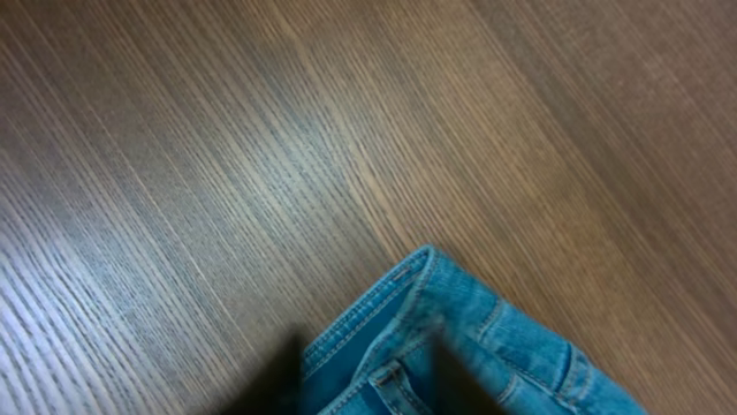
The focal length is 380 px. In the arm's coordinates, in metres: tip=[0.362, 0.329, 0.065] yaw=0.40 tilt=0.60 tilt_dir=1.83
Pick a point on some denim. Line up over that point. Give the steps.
Denim: pixel (366, 357)
Going straight down, the gripper lands at: (350, 305)
Error right in the image ≈ 0.007 m
Error up in the image ≈ -0.021 m
Image right, in the arm's axes = (cos(yaw), sin(yaw)) = (cos(0.40), sin(0.40)) = (0.921, 0.389)
Image up, in the arm's axes = (-sin(yaw), cos(yaw)) = (-0.389, 0.921)
Move = error right × image right + error up × image up = 0.007 × (0.921, 0.389) + (-0.021) × (-0.389, 0.921) = (0.015, -0.017) m
Target = tip + move = (0.362, 0.329) + (0.015, -0.017) = (0.377, 0.312) m
Distance to move = √(0.015² + (-0.017)²) = 0.023 m
Lined up to begin with (within 0.02 m)? 0.023 ≥ 0.02, so no
